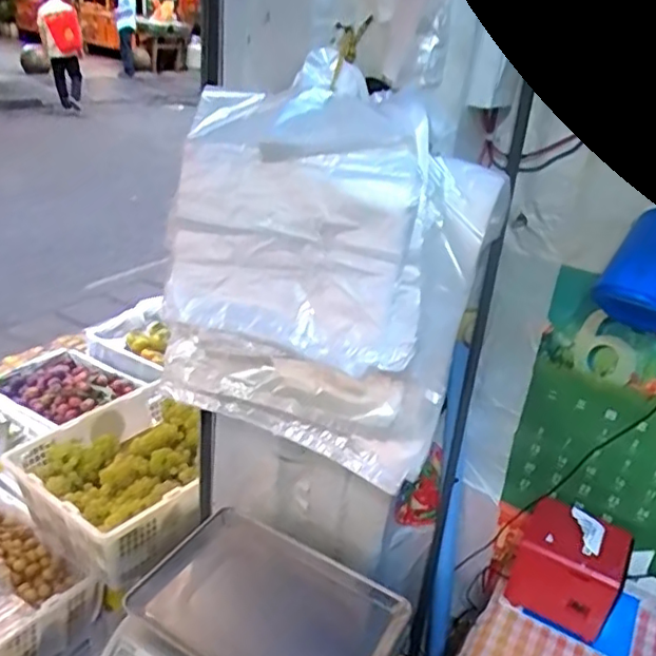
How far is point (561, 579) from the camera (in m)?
0.817
